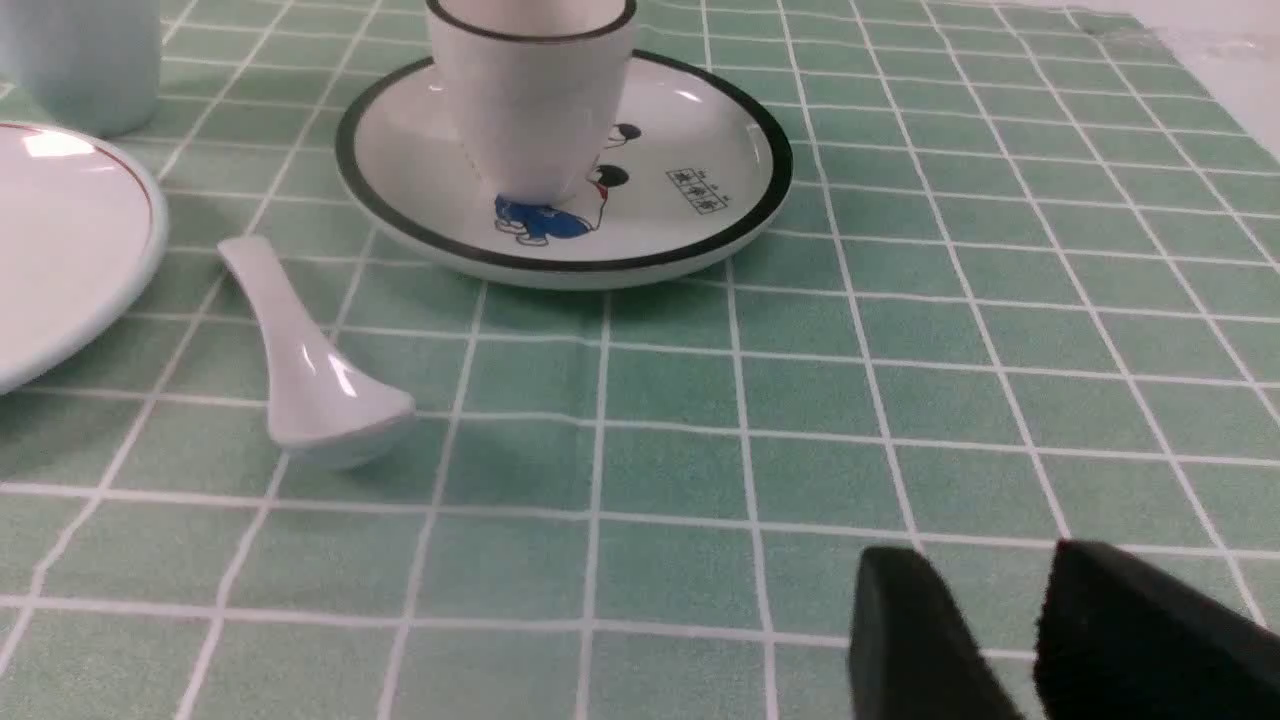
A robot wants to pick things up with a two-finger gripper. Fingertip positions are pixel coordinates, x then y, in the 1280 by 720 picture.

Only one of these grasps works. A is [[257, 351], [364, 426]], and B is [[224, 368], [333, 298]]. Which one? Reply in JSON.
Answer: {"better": "B", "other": "too_narrow"}

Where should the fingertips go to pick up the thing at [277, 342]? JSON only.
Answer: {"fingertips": [[229, 381], [355, 332]]}

